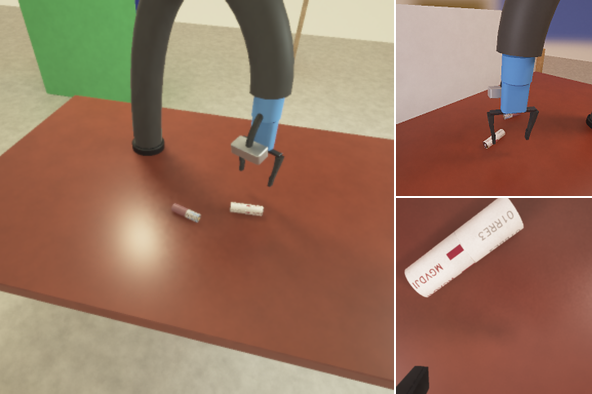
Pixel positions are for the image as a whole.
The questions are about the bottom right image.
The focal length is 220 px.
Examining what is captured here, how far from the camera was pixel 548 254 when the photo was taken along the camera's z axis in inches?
5.40

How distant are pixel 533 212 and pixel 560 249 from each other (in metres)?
0.028

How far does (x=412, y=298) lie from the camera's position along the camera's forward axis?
0.143 meters

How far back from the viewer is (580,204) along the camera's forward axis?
0.132 m

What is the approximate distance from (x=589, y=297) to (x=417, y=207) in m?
0.122

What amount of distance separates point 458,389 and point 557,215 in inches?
5.26

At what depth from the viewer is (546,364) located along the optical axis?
5.85 inches

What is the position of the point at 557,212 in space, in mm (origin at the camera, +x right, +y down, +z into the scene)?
(38, -49, 133)

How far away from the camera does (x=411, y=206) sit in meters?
0.134

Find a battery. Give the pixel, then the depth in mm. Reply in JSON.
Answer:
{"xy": [464, 247], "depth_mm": 117}

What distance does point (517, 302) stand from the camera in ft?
0.467

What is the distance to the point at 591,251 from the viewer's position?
5.37 inches

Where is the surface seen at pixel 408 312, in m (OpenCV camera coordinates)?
(-0.058, 0.012, 0.145)

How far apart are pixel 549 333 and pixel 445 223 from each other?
0.097 meters

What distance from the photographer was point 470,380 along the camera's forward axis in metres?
0.152
